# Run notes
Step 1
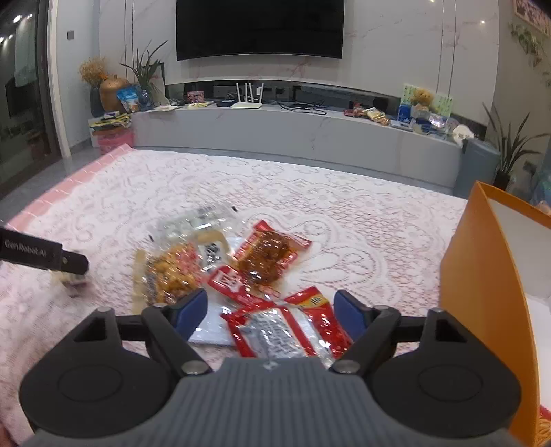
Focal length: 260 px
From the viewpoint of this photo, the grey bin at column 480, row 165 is 107.1 centimeters away.
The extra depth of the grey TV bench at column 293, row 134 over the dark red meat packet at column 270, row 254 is 127.0 centimeters.
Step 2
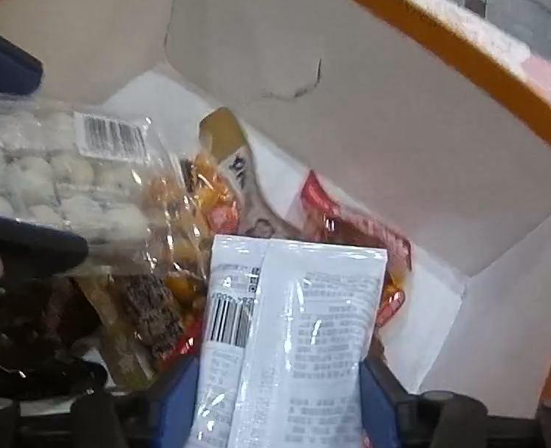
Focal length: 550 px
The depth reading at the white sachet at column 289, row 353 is 14.4 centimeters.
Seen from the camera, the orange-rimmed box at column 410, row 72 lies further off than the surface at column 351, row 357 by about 7.2 centimeters.
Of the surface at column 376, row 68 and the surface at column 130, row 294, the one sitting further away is the surface at column 376, row 68.
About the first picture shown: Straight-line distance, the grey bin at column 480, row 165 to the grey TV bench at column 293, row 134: 116.9 centimeters.
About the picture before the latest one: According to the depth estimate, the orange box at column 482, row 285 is 13.4 centimeters from the camera.
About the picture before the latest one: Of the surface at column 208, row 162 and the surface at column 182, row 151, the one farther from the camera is the surface at column 182, row 151.
